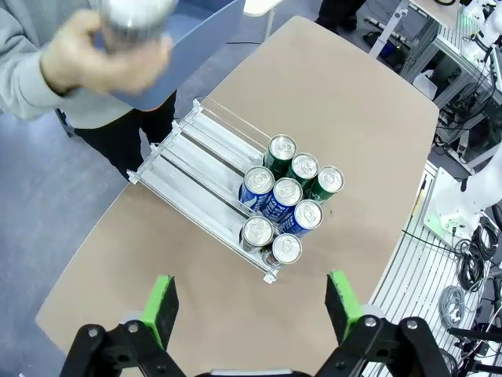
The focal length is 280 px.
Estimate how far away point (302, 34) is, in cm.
81.0
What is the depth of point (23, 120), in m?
1.514
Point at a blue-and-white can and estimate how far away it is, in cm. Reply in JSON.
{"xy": [256, 186], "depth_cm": 47.8}
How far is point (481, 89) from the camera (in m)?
1.902
